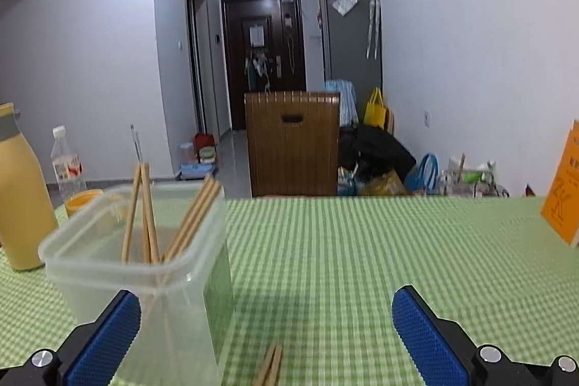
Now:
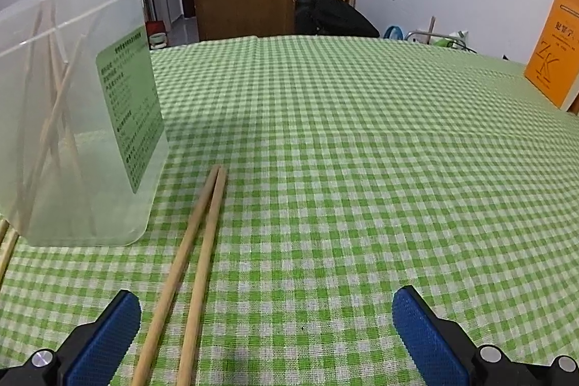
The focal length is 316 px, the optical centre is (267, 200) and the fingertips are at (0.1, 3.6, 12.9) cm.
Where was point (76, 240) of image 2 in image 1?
[164, 384]
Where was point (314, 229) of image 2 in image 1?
out of view
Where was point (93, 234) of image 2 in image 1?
[180, 383]
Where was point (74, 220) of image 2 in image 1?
[163, 367]
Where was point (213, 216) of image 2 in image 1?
[271, 383]
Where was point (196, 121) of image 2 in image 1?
[257, 295]
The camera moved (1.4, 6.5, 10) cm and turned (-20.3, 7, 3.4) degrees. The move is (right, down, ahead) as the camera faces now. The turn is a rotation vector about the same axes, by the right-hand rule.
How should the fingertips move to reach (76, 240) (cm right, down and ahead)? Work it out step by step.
Match in image 1: (164, 384)
Lens distortion: too large to triangulate
Depth by eye ≈ 20.9 cm
Right of the camera ≈ -14.6 cm
Down from the camera ≈ 3.1 cm
From the fingertips = (right, down, depth) - fingertips = (-14.6, 3.1, 20.9) - (0.1, 3.6, 12.9) = (-14.7, -0.5, 8.0) cm
If I closed now, would that point be between the fingertips? no
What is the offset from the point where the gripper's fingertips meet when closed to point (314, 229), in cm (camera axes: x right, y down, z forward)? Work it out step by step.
Match in image 1: out of view, so can't triangulate
Depth by eye ≈ 21.8 cm
Right of the camera = (x - centre x) · depth / focal length = (314 - 267) · 21.8 / 316 = 3.2 cm
Down from the camera = (y - centre y) · depth / focal length = (229 - 200) · 21.8 / 316 = 2.0 cm
From the fingertips = (right, down, depth) - fingertips = (3.2, 2.0, 21.8) - (0.1, 3.6, 12.9) = (3.1, -1.6, 8.9) cm
If I closed now, would that point be between the fingertips? no
